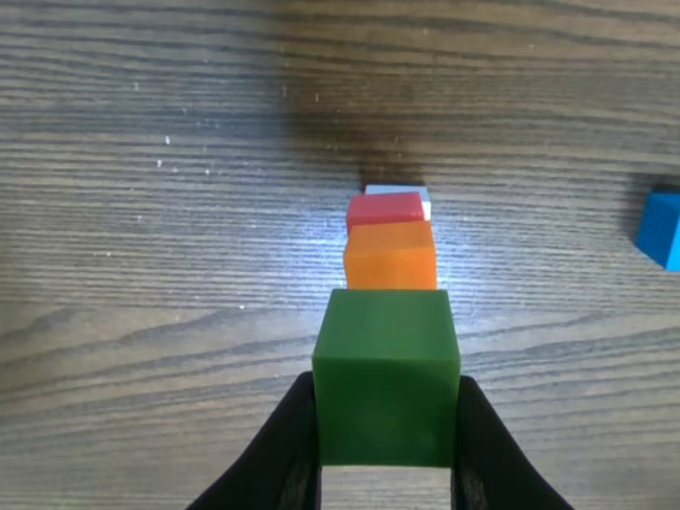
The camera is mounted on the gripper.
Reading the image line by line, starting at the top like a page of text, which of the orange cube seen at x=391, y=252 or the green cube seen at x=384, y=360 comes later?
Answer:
The green cube.
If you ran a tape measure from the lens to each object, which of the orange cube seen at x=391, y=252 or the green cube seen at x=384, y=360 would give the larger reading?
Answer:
The orange cube.
